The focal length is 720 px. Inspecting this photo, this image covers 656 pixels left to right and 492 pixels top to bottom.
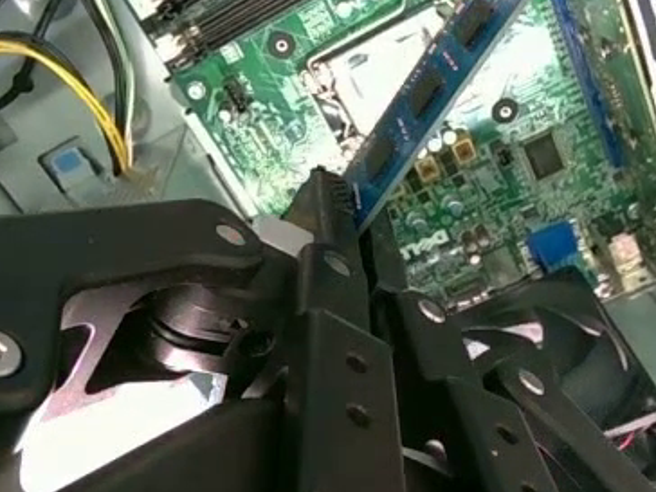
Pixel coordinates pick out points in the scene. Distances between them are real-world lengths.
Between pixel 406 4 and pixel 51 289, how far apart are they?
0.254m

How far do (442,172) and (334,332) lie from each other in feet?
0.840

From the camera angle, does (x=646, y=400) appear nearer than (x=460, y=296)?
Yes

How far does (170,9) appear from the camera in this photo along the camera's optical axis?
291mm

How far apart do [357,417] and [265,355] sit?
32 millimetres

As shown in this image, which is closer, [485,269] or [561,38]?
[561,38]

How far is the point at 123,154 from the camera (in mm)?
319

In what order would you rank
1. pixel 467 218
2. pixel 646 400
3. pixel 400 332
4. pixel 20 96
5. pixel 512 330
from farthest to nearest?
1. pixel 467 218
2. pixel 20 96
3. pixel 512 330
4. pixel 646 400
5. pixel 400 332

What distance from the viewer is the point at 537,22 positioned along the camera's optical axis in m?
0.313

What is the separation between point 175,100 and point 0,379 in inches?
10.90

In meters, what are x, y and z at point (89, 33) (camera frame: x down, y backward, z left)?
(-0.094, -0.313, 0.106)

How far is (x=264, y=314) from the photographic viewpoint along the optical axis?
0.118 meters

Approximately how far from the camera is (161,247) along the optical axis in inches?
4.05

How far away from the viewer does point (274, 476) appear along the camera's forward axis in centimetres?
7.9

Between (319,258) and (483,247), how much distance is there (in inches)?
9.91

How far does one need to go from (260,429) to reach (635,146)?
10.13 inches

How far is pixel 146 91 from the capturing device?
1.078 feet

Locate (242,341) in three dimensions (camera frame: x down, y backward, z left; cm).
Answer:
(1.6, -11.6, 1.4)

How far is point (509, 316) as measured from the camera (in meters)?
0.312

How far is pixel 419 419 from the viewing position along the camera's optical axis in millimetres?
106

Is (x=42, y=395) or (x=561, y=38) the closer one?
(x=42, y=395)

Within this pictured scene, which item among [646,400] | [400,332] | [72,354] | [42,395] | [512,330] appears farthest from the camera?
[512,330]

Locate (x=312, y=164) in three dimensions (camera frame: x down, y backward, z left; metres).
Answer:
(-0.038, -0.341, 0.008)
